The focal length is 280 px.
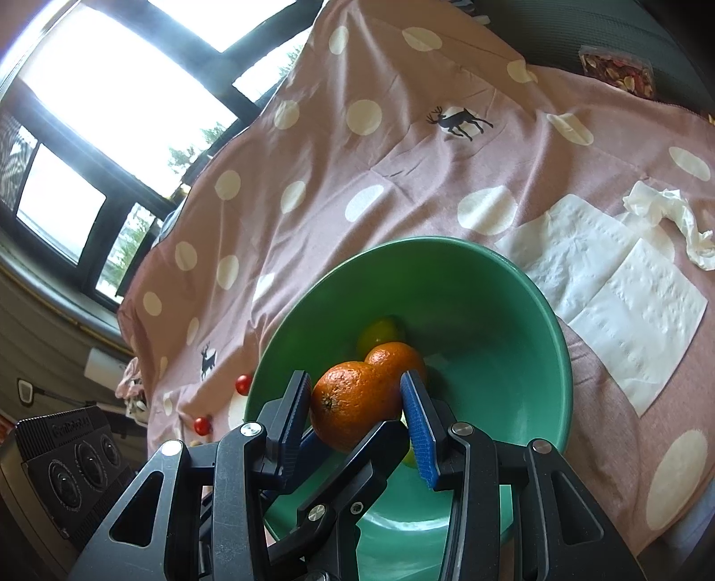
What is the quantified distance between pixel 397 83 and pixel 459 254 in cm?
38.2

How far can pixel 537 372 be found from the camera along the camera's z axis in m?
0.116

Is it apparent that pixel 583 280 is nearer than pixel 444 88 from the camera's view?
Yes

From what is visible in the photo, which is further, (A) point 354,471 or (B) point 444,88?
(B) point 444,88

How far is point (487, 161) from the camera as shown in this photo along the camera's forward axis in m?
0.269

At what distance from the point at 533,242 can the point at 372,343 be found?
0.512ft

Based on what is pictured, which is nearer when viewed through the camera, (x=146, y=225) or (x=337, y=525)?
(x=337, y=525)

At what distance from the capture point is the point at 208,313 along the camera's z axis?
52.8cm

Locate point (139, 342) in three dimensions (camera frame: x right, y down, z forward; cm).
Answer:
(-62.3, 10.2, 60.6)

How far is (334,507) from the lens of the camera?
0.240 feet

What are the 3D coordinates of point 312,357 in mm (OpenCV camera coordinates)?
(-36, 41, 220)

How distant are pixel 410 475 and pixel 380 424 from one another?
4.04 inches

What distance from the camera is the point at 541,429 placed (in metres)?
0.101

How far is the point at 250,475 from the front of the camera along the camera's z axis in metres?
0.059

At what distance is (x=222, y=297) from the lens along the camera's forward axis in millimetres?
507

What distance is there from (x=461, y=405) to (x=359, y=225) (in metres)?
0.234

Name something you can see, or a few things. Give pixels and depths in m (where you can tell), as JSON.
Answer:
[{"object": "green bowl", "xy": [514, 322], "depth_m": 0.134}, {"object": "crumpled tissue", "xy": [679, 208]}]

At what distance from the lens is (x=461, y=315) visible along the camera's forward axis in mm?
181
